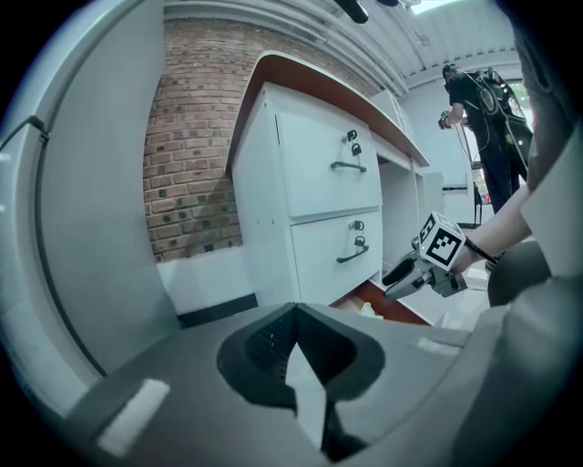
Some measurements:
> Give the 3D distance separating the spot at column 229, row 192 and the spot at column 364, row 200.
61.1 cm
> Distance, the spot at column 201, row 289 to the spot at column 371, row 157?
83.8 cm
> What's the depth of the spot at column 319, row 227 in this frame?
23.9 cm
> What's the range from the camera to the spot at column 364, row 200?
29.2 cm
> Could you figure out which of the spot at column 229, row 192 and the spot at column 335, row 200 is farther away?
The spot at column 229, row 192
